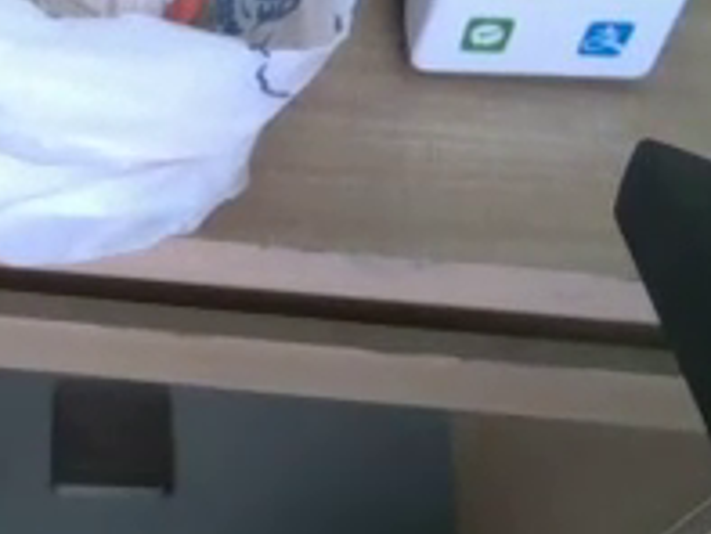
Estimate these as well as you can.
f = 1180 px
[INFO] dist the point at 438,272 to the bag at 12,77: 0.17m
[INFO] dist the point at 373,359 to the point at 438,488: 0.69m
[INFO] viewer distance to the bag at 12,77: 0.35m
